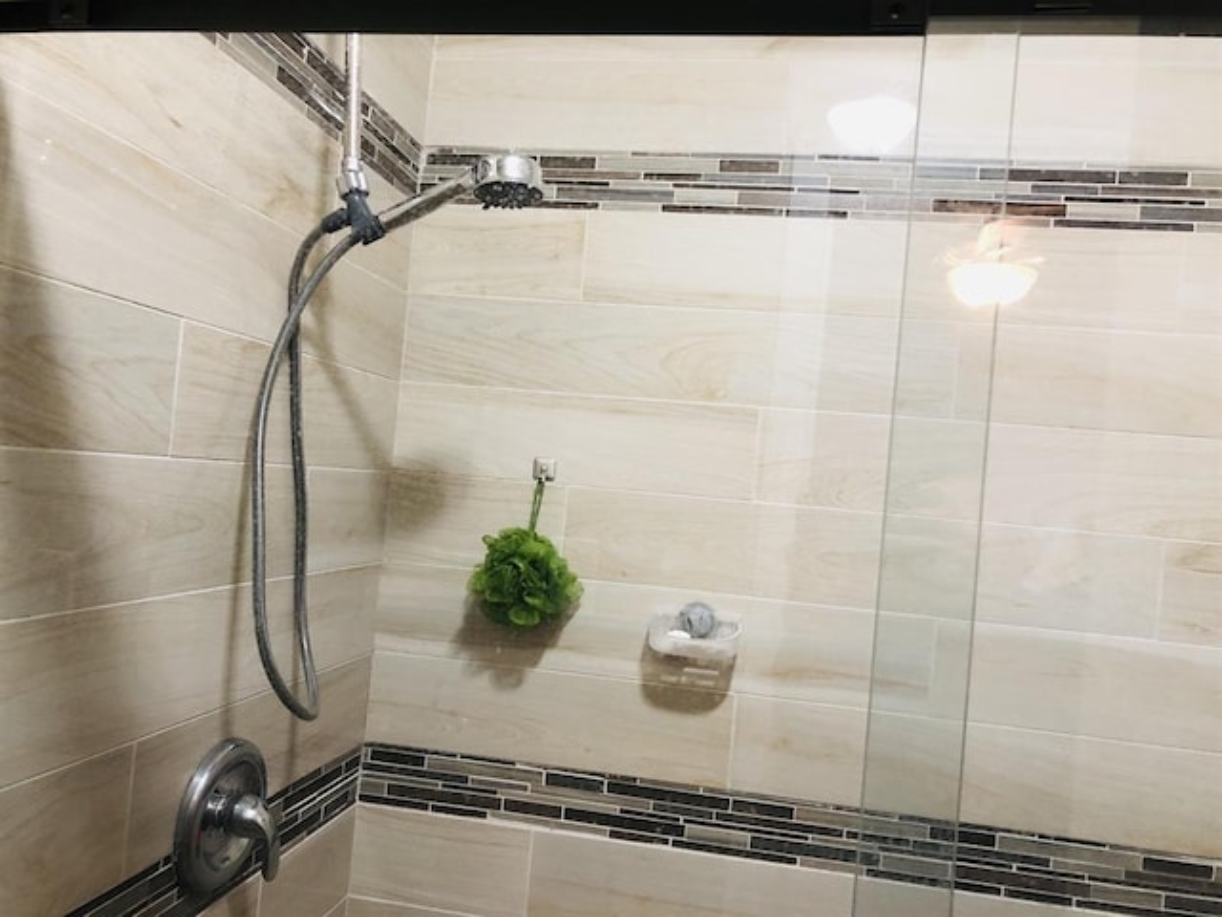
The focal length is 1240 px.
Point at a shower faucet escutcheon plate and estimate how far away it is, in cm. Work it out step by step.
Location: (226, 818)
Edges: (209, 891), (243, 740)
Apparent size = sqrt((243 - 209)^2 + (891 - 740)^2) = 155 px
Physical size ≈ 17.0 cm
Distance from the camera = focal length * physical size / apparent size = 1240 * 17.0 / 155 = 136.0 cm
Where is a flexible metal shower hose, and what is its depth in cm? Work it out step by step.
Location: (258, 480)
Edges: (281, 702), (312, 232)
Apparent size = sqrt((312 - 281)^2 + (702 - 232)^2) = 471 px
Physical size ≈ 54.1 cm
Distance from the camera = focal length * physical size / apparent size = 1240 * 54.1 / 471 = 142.4 cm
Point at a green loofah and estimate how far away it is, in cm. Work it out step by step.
Location: (524, 577)
Edges: (529, 625), (537, 484)
Apparent size = sqrt((537 - 529)^2 + (625 - 484)^2) = 141 px
Physical size ≈ 18.8 cm
Distance from the camera = focal length * physical size / apparent size = 1240 * 18.8 / 141 = 165.3 cm
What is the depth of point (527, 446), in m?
1.71
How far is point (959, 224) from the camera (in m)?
1.44
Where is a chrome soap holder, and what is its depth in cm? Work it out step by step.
Location: (695, 635)
Edges: (650, 629), (737, 639)
Apparent size = sqrt((737 - 650)^2 + (639 - 629)^2) = 88 px
Physical size ≈ 11.7 cm
Distance from the camera = focal length * physical size / apparent size = 1240 * 11.7 / 88 = 164.9 cm
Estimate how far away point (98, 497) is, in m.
1.20
